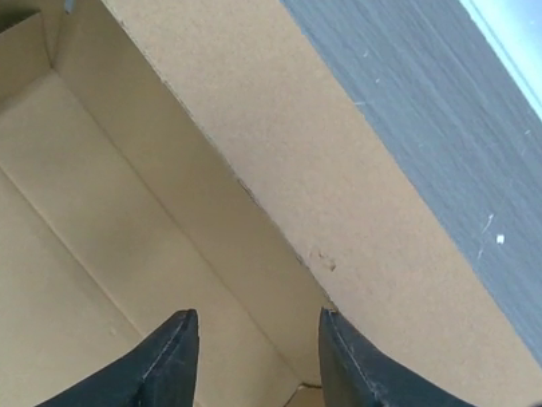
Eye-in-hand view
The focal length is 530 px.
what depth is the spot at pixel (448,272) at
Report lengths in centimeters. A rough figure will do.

17 centimeters

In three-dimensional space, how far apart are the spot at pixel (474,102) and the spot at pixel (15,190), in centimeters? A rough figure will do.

34 centimeters

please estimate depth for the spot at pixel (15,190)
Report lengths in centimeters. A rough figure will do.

30 centimeters

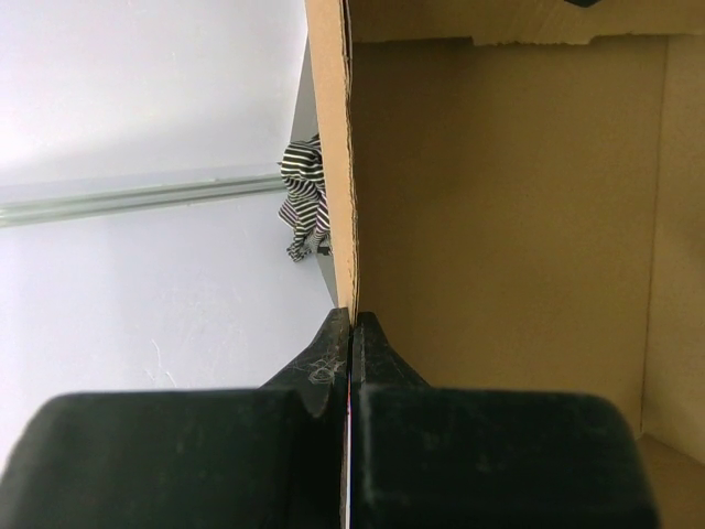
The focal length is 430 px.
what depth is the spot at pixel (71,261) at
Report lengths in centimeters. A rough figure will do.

74 centimeters

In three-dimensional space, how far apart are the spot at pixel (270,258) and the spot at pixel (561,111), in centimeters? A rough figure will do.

70 centimeters

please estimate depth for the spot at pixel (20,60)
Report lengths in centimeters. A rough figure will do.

56 centimeters

